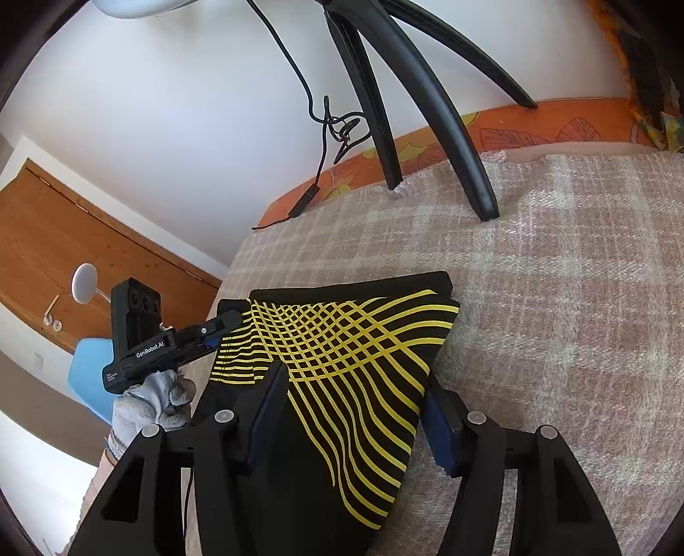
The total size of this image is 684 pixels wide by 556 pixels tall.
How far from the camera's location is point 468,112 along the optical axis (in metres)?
0.187

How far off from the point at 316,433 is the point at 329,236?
171 mm

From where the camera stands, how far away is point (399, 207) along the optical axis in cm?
18.1

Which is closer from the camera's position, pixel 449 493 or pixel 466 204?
pixel 449 493

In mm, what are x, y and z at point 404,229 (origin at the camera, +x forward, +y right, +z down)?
(169, 40, -44)

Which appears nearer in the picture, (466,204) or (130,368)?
(466,204)

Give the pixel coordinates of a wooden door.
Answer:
(64, 265)

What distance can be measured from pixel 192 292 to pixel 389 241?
156.2cm

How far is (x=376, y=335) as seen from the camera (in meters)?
0.135

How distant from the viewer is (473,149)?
0.112 meters

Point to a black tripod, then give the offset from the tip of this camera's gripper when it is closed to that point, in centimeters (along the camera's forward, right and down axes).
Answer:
[428, 99], offset (-2.8, 4.1, -13.6)

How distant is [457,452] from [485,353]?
1.97 inches

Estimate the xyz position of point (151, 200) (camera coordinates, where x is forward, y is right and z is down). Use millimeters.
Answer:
(839, -824, -406)

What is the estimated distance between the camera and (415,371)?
10.8 cm

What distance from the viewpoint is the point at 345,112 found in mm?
251

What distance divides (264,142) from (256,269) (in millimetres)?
202

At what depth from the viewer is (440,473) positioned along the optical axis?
0.282 ft

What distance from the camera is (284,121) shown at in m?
0.293

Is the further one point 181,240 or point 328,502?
point 181,240
